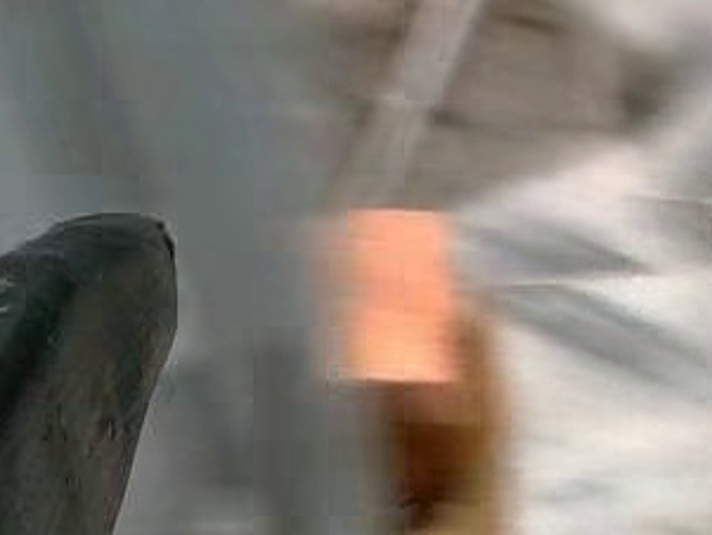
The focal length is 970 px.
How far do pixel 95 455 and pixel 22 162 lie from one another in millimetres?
143

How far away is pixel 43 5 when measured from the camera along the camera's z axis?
18.7 cm

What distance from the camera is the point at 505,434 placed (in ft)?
3.22

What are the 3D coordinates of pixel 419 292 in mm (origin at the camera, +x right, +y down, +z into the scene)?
(58, 22, 874)

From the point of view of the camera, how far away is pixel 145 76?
20.2 cm

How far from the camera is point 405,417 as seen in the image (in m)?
0.85

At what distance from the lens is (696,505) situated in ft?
3.01

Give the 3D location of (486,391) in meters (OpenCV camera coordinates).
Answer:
(0.133, 0.126, 0.985)

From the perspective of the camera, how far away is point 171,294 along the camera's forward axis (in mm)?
109

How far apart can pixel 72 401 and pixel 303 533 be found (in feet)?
0.95

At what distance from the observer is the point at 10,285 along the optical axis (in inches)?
3.05

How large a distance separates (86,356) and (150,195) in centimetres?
14.9

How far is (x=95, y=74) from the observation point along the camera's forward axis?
0.657ft

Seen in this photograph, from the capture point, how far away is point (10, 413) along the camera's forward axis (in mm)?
67

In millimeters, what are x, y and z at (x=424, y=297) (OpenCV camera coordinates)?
(62, 26, 870)
